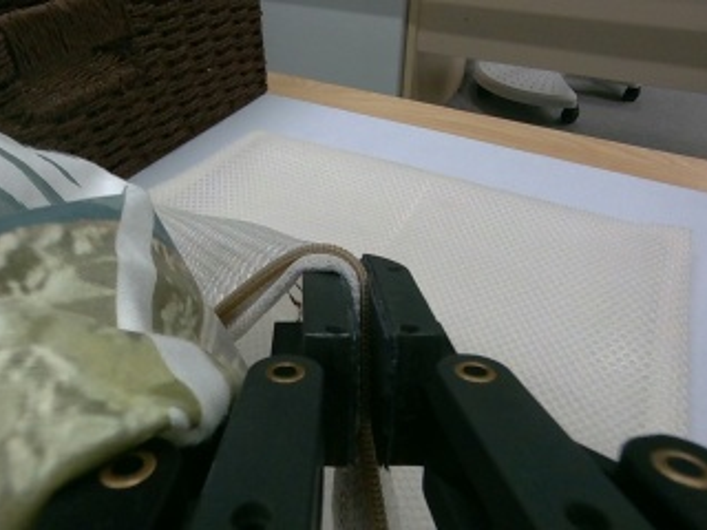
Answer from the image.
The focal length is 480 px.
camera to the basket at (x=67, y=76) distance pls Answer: approx. 10.5in
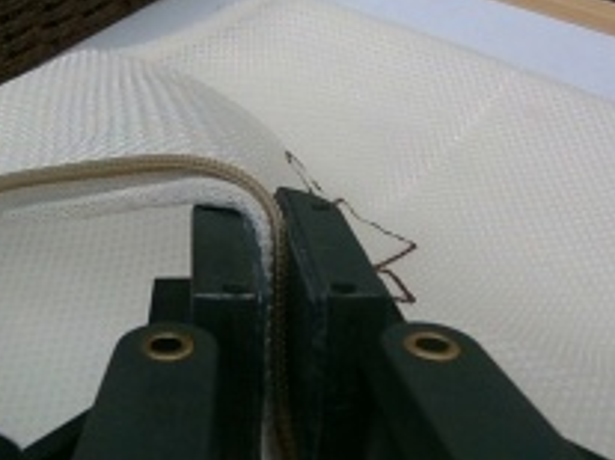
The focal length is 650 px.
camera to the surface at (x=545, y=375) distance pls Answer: approx. 8.4in
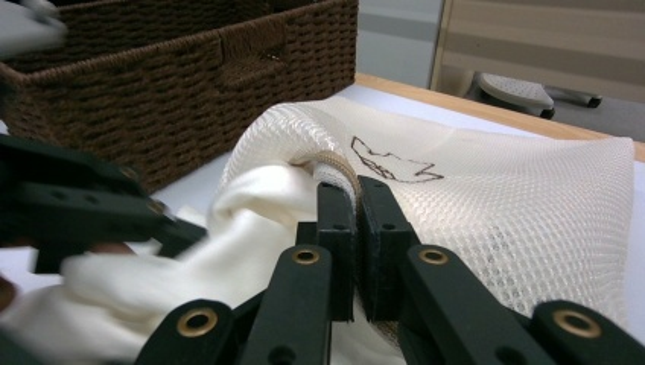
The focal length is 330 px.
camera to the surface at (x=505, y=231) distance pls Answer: approx. 5.1in
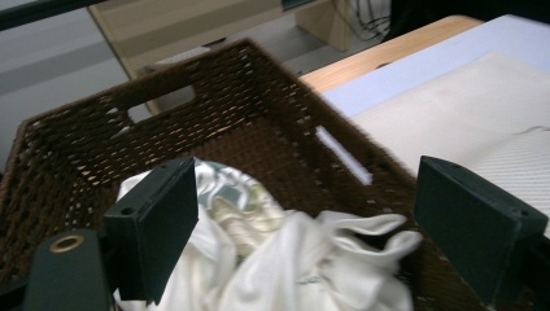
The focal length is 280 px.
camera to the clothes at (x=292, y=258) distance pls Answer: approx. 7.4in
